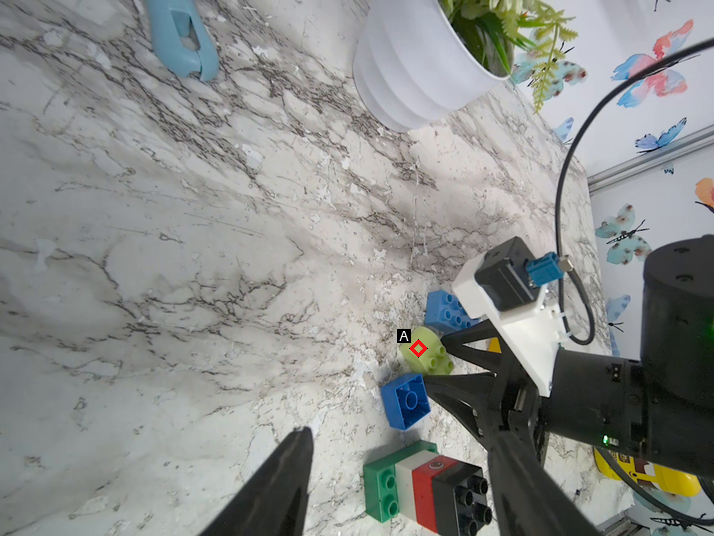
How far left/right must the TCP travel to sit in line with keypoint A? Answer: right by 18 mm
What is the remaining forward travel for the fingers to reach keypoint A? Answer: 151 mm
